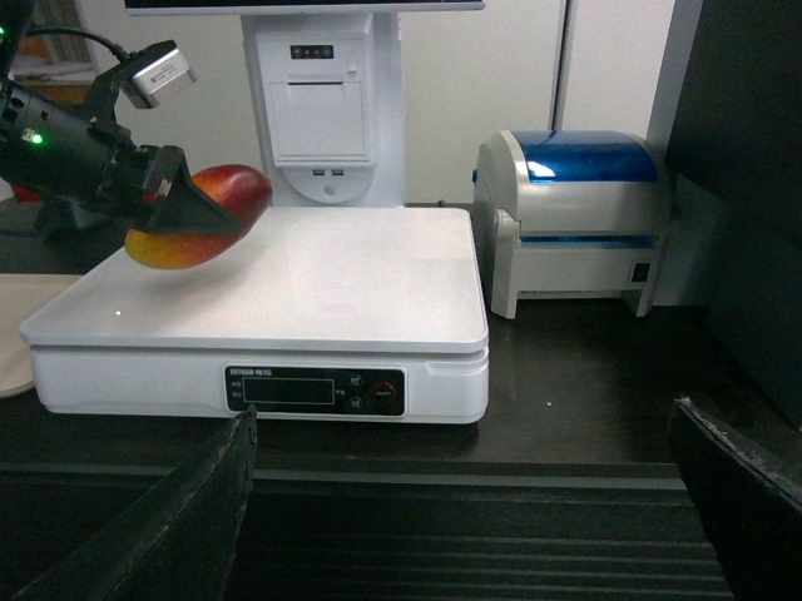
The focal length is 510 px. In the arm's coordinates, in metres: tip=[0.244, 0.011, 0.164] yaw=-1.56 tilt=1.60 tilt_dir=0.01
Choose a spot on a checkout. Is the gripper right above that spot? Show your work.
Checkout: pixel (501, 550)
Where the gripper would land: below the picture
Offset right in the picture ≈ 0.064 m
Offset up in the picture ≈ 0.196 m
Picture right, in the arm's axes = (cos(yaw), sin(yaw)) = (cos(-1.56), sin(-1.56)) = (0.011, -1.000)
Picture up, in the arm's axes = (-sin(yaw), cos(yaw)) = (1.000, 0.011)
Move = offset right · picture right + offset up · picture up = 0.064 · (0.011, -1.000) + 0.196 · (1.000, 0.011) = (0.197, -0.062) m
Goal = tip + move = (0.244, 0.011) + (0.197, -0.062) = (0.441, -0.051) m
Distance to move = √(0.197² + (-0.062)²) = 0.207 m
Lined up (within 0.02 m)? 0.207 ≥ 0.02, so no
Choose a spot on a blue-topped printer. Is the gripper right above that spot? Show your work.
Blue-topped printer: pixel (575, 220)
Where the gripper would land: below the picture
Offset right in the picture ≈ 0.142 m
Offset up in the picture ≈ 0.396 m
Picture right, in the arm's axes = (cos(yaw), sin(yaw)) = (cos(-1.56), sin(-1.56)) = (0.011, -1.000)
Picture up, in the arm's axes = (-sin(yaw), cos(yaw)) = (1.000, 0.011)
Move = offset right · picture right + offset up · picture up = 0.142 · (0.011, -1.000) + 0.396 · (1.000, 0.011) = (0.398, -0.138) m
Goal = tip + move = (0.244, 0.011) + (0.398, -0.138) = (0.642, -0.127) m
Distance to move = √(0.398² + (-0.138)²) = 0.421 m
Lined up (within 0.02 m)? 0.421 ≥ 0.02, so no
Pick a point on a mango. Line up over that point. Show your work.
Mango: pixel (238, 189)
Where the gripper would land: below the picture
Offset right in the picture ≈ -0.151 m
Offset up in the picture ≈ 0.314 m
Picture right, in the arm's axes = (cos(yaw), sin(yaw)) = (cos(-1.56), sin(-1.56)) = (0.011, -1.000)
Picture up, in the arm's axes = (-sin(yaw), cos(yaw)) = (1.000, 0.011)
Move = offset right · picture right + offset up · picture up = -0.151 · (0.011, -1.000) + 0.314 · (1.000, 0.011) = (0.312, 0.154) m
Goal = tip + move = (0.244, 0.011) + (0.312, 0.154) = (0.556, 0.165) m
Distance to move = √(0.312² + 0.154²) = 0.348 m
Lined up before moving (within 0.02 m)? 0.348 ≥ 0.02, so no
